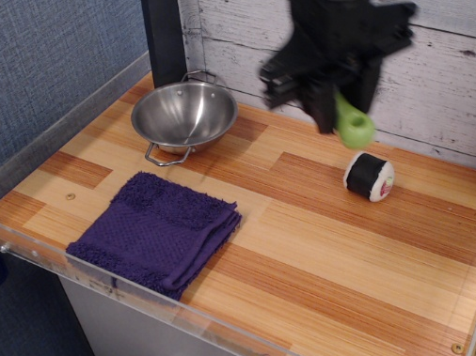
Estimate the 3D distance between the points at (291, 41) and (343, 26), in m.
0.04
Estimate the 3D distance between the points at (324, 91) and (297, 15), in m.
0.05
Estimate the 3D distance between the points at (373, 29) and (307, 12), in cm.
4.3
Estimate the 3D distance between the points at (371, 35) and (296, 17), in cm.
4.5
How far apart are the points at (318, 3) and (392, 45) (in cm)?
7.3
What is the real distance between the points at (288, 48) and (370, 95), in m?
0.07
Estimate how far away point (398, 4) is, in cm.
34.3
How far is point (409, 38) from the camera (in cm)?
35.6
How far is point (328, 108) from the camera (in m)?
0.35
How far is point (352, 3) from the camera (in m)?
0.29
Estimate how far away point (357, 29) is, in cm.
31.7
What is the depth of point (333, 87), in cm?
34.1
